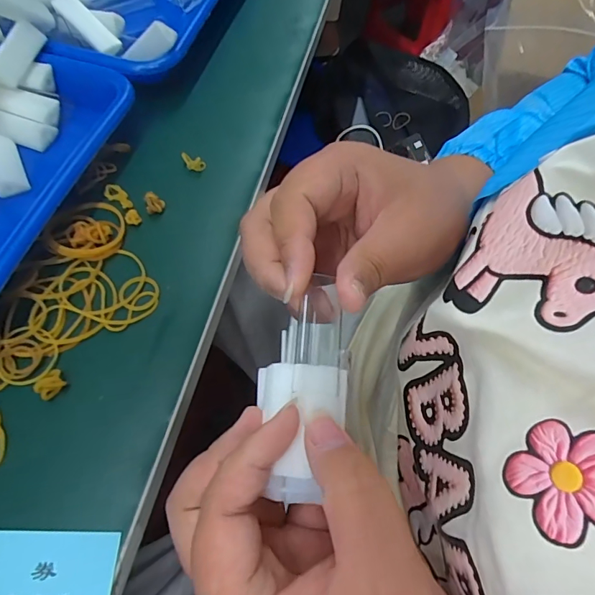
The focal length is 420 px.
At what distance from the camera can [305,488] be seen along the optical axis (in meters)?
0.162

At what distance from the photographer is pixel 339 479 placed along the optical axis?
0.487ft

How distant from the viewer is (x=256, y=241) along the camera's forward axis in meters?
0.203

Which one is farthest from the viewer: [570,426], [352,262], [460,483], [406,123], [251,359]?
[406,123]

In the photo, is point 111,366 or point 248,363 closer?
point 111,366

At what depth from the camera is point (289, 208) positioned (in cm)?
18.9

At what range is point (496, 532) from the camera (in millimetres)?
136

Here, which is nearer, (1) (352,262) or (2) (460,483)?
(2) (460,483)

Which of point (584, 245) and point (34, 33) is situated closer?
point (584, 245)

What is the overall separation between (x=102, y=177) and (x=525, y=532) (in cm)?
28.9

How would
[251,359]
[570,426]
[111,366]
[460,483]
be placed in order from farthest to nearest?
[251,359]
[111,366]
[460,483]
[570,426]

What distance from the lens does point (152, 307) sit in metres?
0.237

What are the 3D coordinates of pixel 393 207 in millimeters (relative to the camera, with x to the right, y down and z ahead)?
(48, -45, 211)

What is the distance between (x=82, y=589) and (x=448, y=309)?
18.9cm

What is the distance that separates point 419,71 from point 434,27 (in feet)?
3.021

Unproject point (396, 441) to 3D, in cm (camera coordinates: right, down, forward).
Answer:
(5.7, 8.3, 24.2)

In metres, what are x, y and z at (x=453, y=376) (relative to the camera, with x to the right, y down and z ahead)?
(0.068, 0.035, 0.185)

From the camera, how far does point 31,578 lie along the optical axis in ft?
0.569

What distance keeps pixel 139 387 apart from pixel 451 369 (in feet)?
0.506

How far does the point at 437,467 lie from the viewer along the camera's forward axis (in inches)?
7.34

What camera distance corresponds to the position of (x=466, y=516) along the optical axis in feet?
0.517

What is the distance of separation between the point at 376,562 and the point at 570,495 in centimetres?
6.3

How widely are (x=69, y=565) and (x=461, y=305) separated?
195mm
